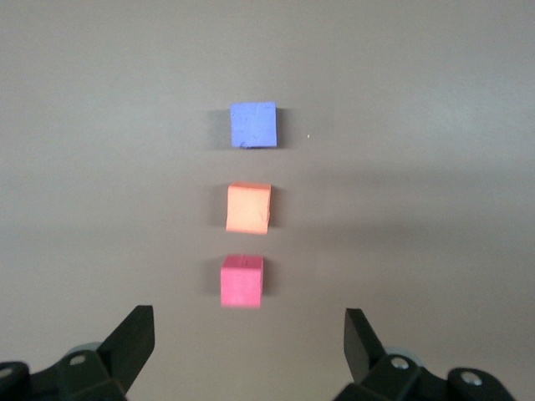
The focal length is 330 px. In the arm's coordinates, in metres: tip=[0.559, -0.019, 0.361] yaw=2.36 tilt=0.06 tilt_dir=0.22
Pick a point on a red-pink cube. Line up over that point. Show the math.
Red-pink cube: at (242, 271)
Spot straight below the gripper: (270, 216)
Error right in the image: about -0.042 m
Error up in the image: about -0.080 m
Image right, in the arm's axes = (cos(yaw), sin(yaw)) = (cos(2.36), sin(2.36)) = (-0.710, 0.704)
Image up, in the arm's axes = (-sin(yaw), cos(yaw)) = (-0.704, -0.710)
Move = error right * image right + error up * image up = -0.042 * (-0.710, 0.704) + (-0.080) * (-0.704, -0.710) = (0.086, 0.027) m
New position = tip + move = (0.559, -0.019) + (0.086, 0.027) = (0.645, 0.008) m
Distance to move = sqrt(0.086^2 + 0.027^2) = 0.090 m
Lined up to begin with (within 0.02 m)? 0.090 >= 0.02, so no
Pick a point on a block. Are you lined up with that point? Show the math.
Block: at (253, 120)
Spot straight below the gripper: (270, 216)
Error right in the image: about -0.019 m
Error up in the image: about 0.136 m
Image right, in the arm's axes = (cos(yaw), sin(yaw)) = (cos(2.36), sin(2.36)) = (-0.710, 0.704)
Image up, in the arm's axes = (-sin(yaw), cos(yaw)) = (-0.704, -0.710)
Move = error right * image right + error up * image up = -0.019 * (-0.710, 0.704) + 0.136 * (-0.704, -0.710) = (-0.082, -0.110) m
New position = tip + move = (0.559, -0.019) + (-0.082, -0.110) = (0.477, -0.129) m
Distance to move = sqrt((-0.082)^2 + (-0.110)^2) = 0.137 m
Lined up (within 0.02 m)? 0.137 >= 0.02, so no
